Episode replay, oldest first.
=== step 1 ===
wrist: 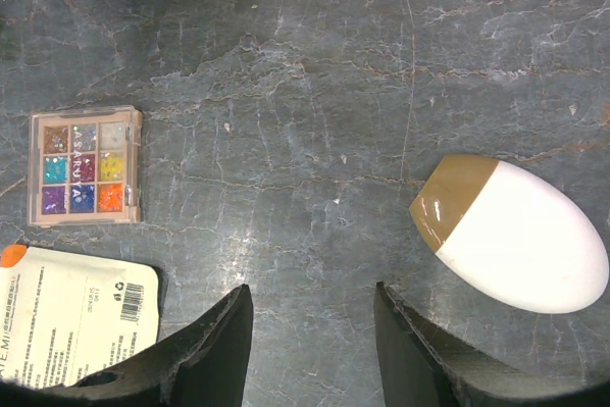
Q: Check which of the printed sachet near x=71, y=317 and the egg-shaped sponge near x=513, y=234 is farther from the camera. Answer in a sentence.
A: Of the printed sachet near x=71, y=317 and the egg-shaped sponge near x=513, y=234, the camera is farther from the printed sachet.
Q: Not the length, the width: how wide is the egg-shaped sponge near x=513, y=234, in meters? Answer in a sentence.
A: The egg-shaped sponge near x=513, y=234 is approximately 0.06 meters in width.
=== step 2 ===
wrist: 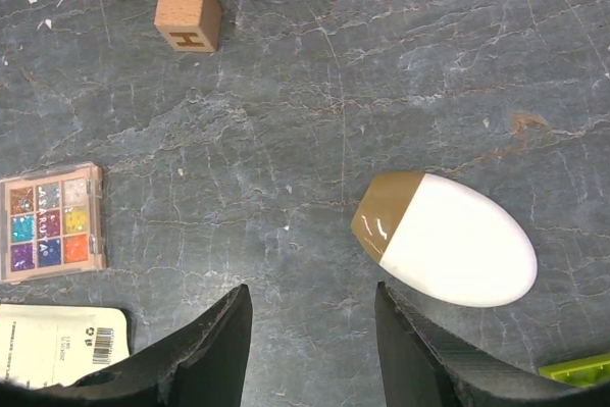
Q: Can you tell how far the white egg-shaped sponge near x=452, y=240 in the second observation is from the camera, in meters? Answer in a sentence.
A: The white egg-shaped sponge near x=452, y=240 in the second observation is at a depth of 0.23 meters.
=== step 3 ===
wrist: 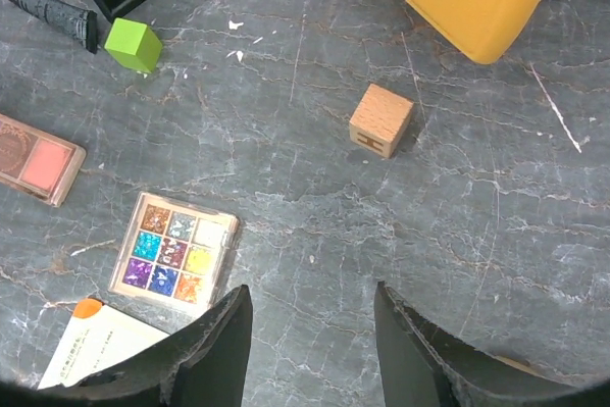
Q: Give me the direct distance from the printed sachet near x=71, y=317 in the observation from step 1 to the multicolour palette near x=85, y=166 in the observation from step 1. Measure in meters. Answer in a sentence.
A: A string stretched from the printed sachet near x=71, y=317 in the observation from step 1 to the multicolour palette near x=85, y=166 in the observation from step 1 would measure 0.09 meters.
